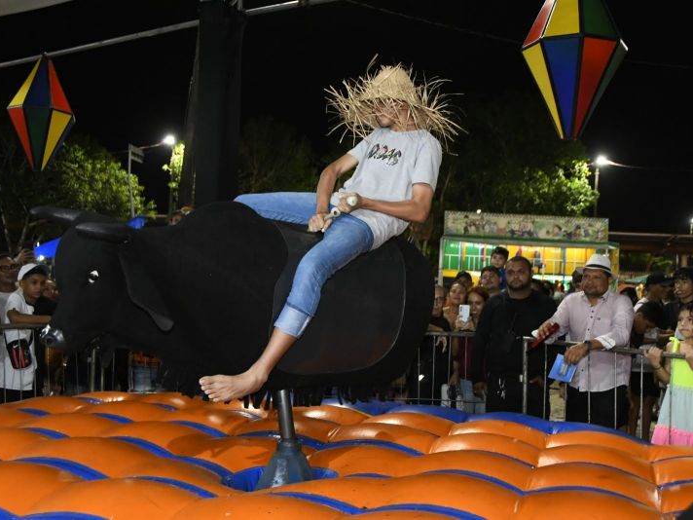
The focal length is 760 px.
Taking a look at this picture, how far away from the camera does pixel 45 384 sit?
252 inches

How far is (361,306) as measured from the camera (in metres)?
2.78

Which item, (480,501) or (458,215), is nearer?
(480,501)

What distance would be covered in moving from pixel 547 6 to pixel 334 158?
2498cm

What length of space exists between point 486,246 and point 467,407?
15.3m

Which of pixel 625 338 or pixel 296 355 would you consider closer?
pixel 296 355

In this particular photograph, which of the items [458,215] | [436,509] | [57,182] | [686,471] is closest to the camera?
[436,509]

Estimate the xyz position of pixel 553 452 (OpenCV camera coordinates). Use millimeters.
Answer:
(976, 907, 3568)

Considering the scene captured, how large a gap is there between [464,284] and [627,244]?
163 feet

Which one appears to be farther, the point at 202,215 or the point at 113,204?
the point at 113,204

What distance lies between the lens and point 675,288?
22.1 ft

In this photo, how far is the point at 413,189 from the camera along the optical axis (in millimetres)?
2881

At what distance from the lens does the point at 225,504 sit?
2.43 m

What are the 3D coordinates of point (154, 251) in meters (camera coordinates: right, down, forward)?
(-0.65, -0.03, 2.58)

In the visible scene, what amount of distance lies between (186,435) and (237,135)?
2.26 meters

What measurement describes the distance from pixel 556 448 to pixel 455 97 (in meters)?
27.5

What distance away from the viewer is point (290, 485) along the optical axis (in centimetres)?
274

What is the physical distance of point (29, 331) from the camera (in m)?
5.64

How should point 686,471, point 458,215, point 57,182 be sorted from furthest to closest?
point 57,182 → point 458,215 → point 686,471

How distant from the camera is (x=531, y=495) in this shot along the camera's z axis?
275 cm

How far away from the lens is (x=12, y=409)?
4.16m

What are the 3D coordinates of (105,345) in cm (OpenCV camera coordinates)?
(-86, 30, 271)

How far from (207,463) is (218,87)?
263cm
